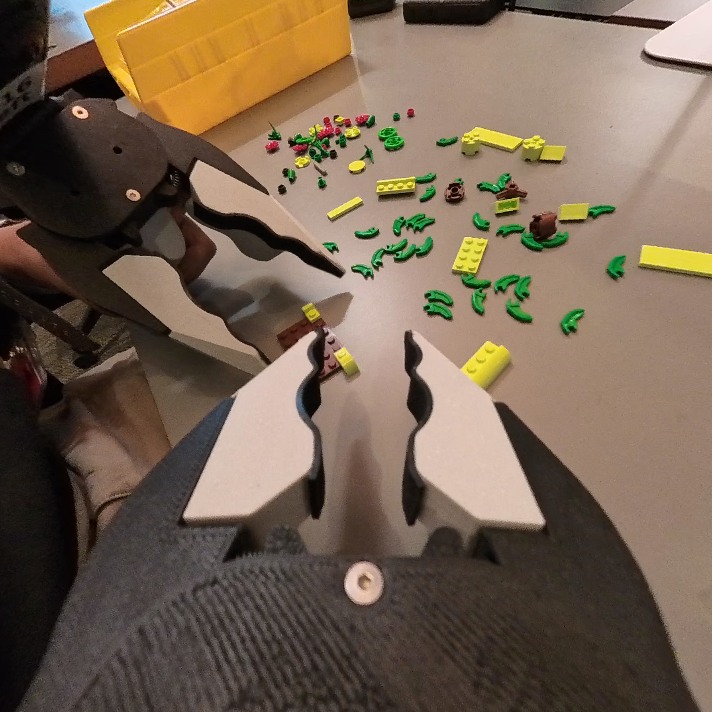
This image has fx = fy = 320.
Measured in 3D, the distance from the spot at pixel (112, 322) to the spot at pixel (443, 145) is 60.6 inches.
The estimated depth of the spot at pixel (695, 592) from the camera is 4.5 inches.
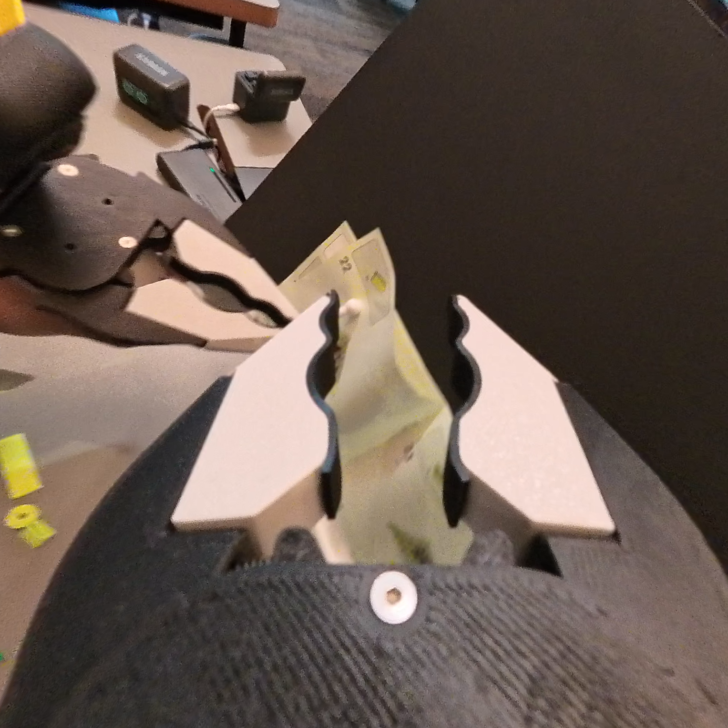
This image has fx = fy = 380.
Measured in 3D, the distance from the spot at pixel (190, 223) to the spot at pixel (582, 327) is 8.5 inches.
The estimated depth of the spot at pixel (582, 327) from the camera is 6.5 inches.
